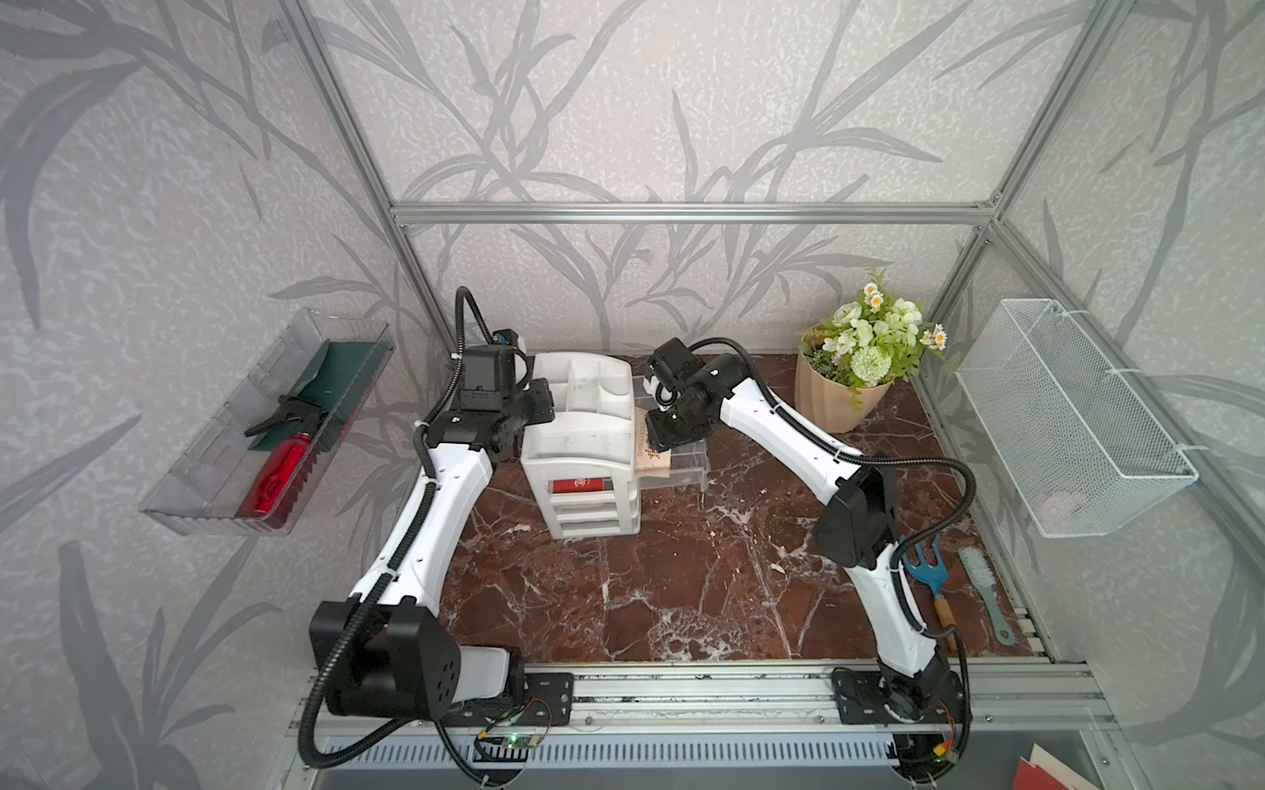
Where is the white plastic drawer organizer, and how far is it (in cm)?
(580, 463), 74.2 cm
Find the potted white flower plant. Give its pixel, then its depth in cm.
(870, 342), 84.8 cm
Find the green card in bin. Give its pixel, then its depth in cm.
(333, 382), 74.9 cm
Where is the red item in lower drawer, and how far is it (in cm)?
(570, 485), 90.5 cm
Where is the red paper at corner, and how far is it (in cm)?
(1030, 775), 68.7 cm
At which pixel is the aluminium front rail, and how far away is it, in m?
(1055, 699), 0.764 m
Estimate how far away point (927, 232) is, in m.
1.024
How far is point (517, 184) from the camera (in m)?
0.937
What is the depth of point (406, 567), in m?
0.434
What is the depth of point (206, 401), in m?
0.602
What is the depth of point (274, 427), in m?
0.648
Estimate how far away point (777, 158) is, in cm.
90.6
